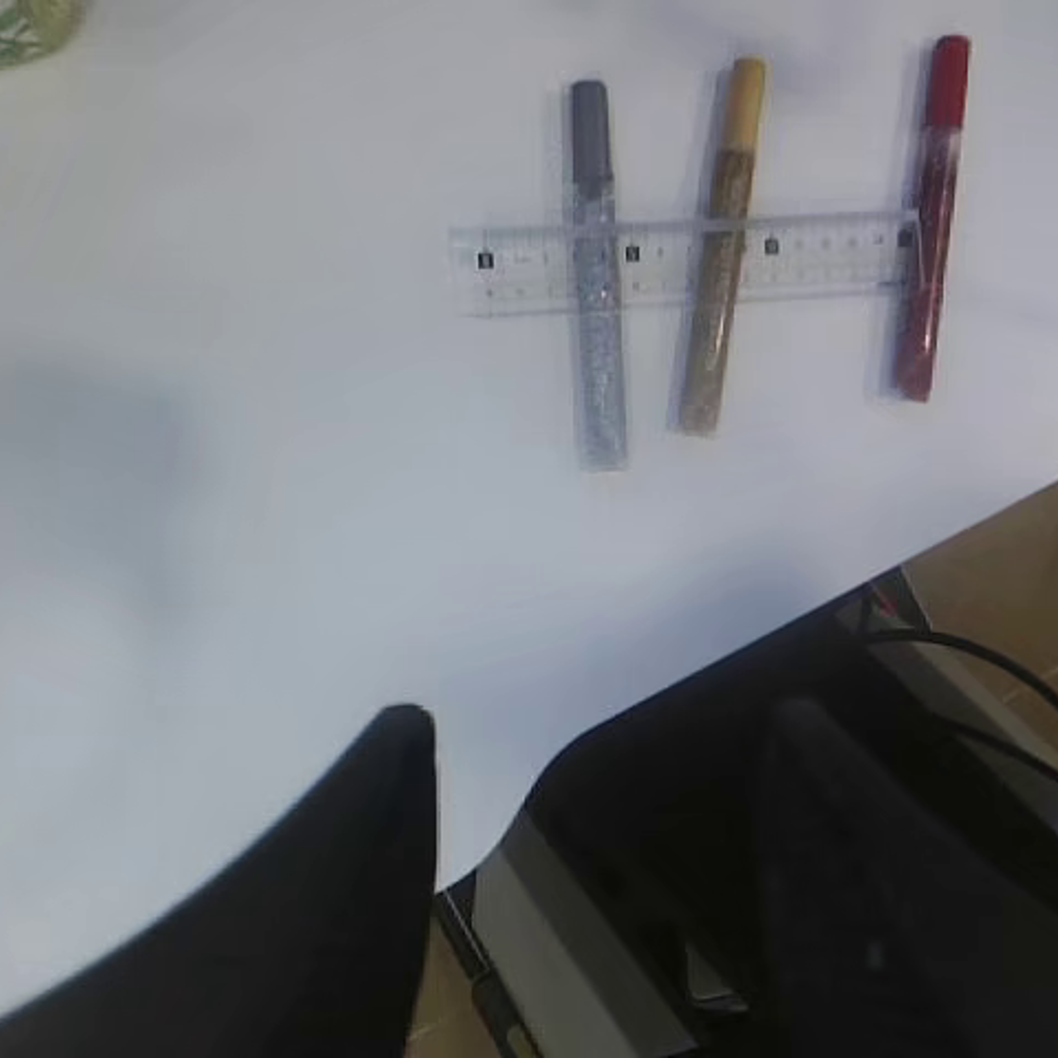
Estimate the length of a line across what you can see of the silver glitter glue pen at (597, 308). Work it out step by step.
Actual size ≈ 13.0 cm
Endpoints: (590, 82), (603, 469)
Apparent size = √((603 - 590)² + (469 - 82)²) = 387 px
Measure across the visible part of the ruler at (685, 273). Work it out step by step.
Actual size ≈ 2.8 cm
Endpoints: (683, 221), (687, 303)
Apparent size = √((687 - 683)² + (303 - 221)²) = 82 px
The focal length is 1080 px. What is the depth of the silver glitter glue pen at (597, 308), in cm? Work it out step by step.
Distance from the camera = focal length × actual size / apparent size = 1080 × 13.0 / 387 = 36.3 cm
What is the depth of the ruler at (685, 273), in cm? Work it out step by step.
Distance from the camera = focal length × actual size / apparent size = 1080 × 2.8 / 82 = 36.9 cm
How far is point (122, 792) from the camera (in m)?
0.35
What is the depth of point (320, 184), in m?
0.36
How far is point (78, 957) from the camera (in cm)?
34.8
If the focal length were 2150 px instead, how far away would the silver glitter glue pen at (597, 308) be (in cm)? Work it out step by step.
Distance from the camera = focal length × actual size / apparent size = 2150 × 13.0 / 387 = 72.2 cm
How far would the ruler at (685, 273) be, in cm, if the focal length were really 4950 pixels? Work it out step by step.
Distance from the camera = focal length × actual size / apparent size = 4950 × 2.8 / 82 = 169.0 cm
